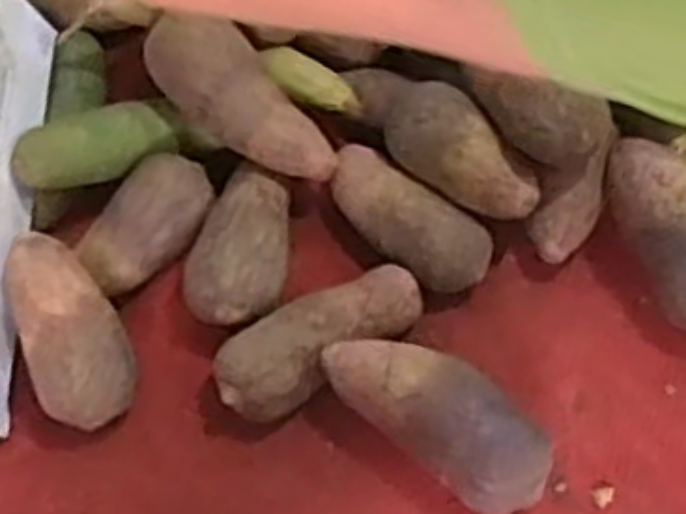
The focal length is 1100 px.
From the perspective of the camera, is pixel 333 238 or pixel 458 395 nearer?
pixel 458 395

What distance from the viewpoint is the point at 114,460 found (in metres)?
0.858

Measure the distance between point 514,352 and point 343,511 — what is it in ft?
0.589

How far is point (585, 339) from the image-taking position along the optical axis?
861 millimetres

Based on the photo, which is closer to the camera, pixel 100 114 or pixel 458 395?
pixel 458 395

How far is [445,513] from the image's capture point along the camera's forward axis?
81.8 centimetres

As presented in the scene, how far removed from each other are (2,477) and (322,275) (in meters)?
0.288

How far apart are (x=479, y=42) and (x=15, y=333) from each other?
620 millimetres

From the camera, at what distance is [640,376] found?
0.849 m

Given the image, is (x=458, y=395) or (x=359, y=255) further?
(x=359, y=255)

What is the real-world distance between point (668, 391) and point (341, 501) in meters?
0.263

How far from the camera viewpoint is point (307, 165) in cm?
88.2

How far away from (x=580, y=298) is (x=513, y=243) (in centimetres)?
6.9

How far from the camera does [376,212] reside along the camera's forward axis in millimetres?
869

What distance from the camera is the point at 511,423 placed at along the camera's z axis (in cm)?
78.3

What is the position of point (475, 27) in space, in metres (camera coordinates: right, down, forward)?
(0.040, -0.069, 0.329)

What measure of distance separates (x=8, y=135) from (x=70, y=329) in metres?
0.198

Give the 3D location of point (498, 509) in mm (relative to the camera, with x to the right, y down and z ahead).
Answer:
(109, 176, 774)

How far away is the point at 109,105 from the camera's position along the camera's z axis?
0.922m

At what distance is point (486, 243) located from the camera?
0.846 meters

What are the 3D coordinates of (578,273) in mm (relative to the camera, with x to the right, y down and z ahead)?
(189, 14, 876)
